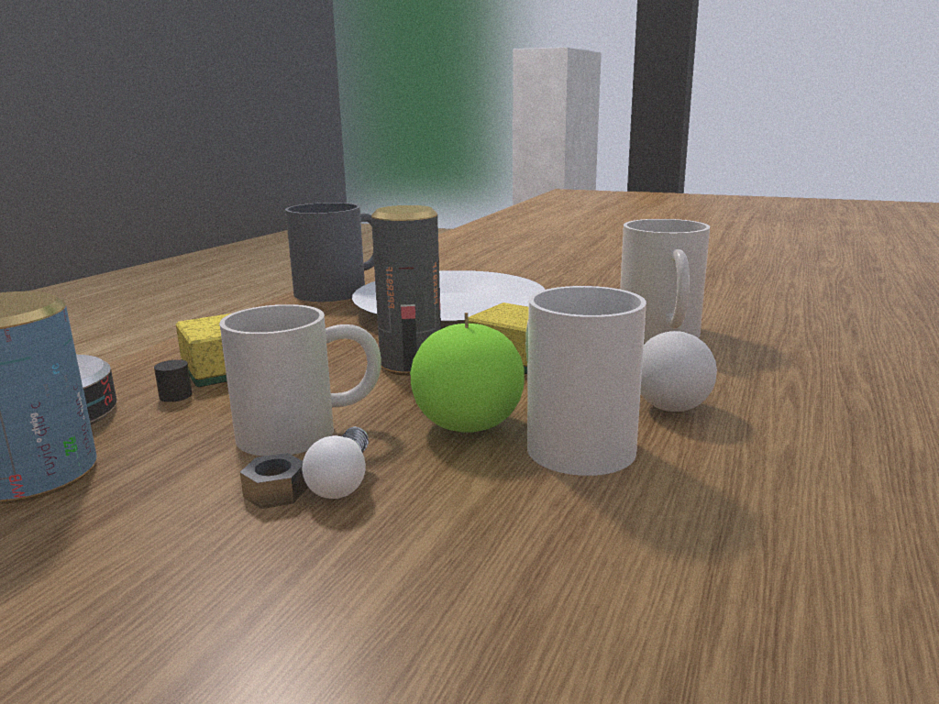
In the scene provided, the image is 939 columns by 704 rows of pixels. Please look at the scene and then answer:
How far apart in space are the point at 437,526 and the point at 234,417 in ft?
0.559

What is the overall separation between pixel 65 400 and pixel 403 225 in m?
0.262

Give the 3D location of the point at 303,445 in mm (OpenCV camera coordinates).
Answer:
(-109, 61, 483)

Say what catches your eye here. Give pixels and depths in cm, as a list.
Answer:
- mug (662, 269): 65.6 cm
- bulb (336, 464): 41.0 cm

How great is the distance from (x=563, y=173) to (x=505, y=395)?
2.895 m

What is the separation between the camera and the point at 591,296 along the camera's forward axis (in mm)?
480

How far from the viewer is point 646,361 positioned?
0.518 m

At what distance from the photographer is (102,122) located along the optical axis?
4202 mm

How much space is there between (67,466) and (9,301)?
0.102 metres

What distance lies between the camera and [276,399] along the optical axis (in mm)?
467

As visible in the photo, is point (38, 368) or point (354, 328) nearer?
point (38, 368)

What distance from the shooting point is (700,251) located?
658mm

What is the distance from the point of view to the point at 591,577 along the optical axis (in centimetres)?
35.5

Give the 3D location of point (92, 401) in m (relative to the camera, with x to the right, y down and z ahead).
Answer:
(-0.268, 0.035, 0.524)

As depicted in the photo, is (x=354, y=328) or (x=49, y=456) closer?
(x=49, y=456)

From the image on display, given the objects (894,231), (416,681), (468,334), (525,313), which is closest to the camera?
(416,681)

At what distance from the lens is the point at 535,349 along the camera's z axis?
1.455 feet

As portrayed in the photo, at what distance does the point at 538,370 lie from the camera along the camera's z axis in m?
0.445
